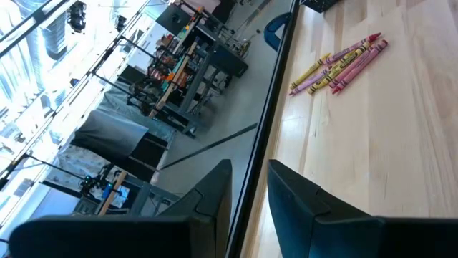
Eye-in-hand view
Prompt: How far left/right must the TCP travel to sit in line with the yellow crayon at pixel (351, 56) in mm? No need to be exact.
Response: right: 170

Prompt: How far left/right must the TCP travel to sit in line with the pink crayon at pixel (317, 77) in mm? No need to be exact.
Response: right: 138

Prompt: I need the approach-axis distance from the fingertips to the pink crayon at pixel (317, 77). Report lengths in mm. No need to be exact. Number only.
Response: 309

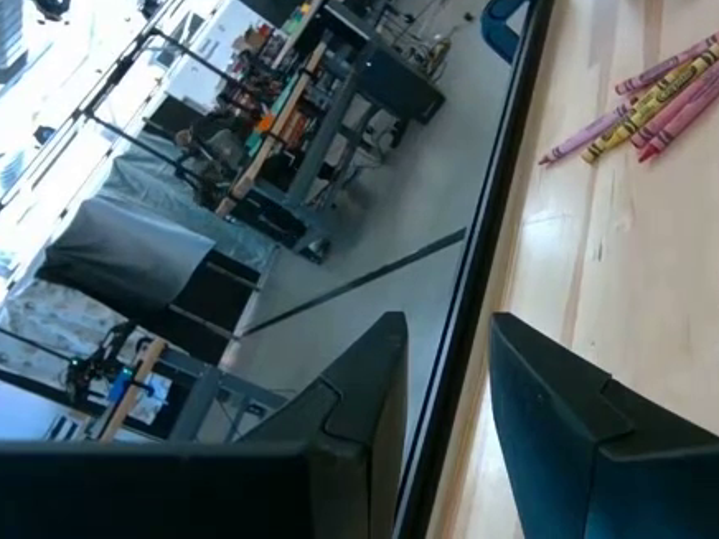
Prompt: How far left/right must the TCP travel to sit in line with the yellow crayon at pixel (685, 74) in mm? No need to be exact.
Response: right: 171

Prompt: How far left/right must the TCP travel to sit in line with the pink crayon at pixel (586, 135) in mm? No need to be exact.
Response: right: 128

Prompt: I need the approach-axis distance from the fingertips to the yellow crayon at pixel (685, 74). Report lengths in mm. No need to be exact. Number only.
Response: 266

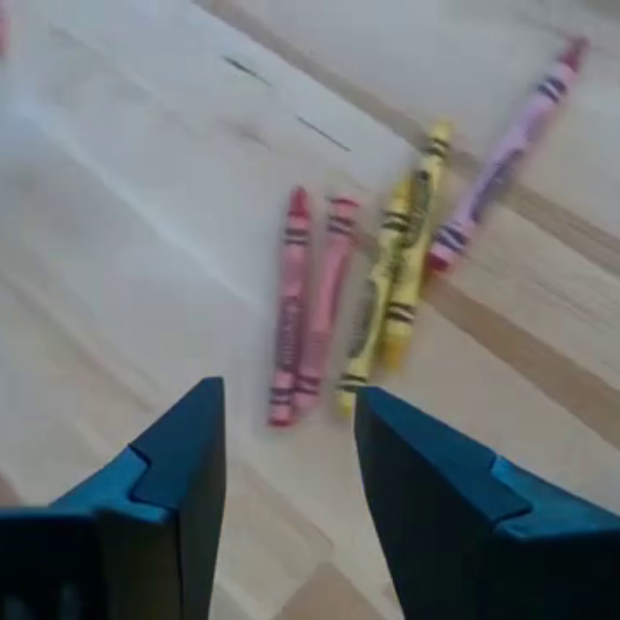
Prompt: How far left/right must the TCP travel to sit in line with the yellow crayon at pixel (426, 179) in mm? No need to be exact.
Response: right: 53

Prompt: How far left/right must the TCP travel to sit in line with the pink crayon at pixel (453, 235) in mm? No need to be exact.
Response: right: 61

Prompt: I need the approach-axis distance from the fingertips to the yellow crayon at pixel (426, 179). Report lengths in mm. No need to be exact. Number only.
Response: 112

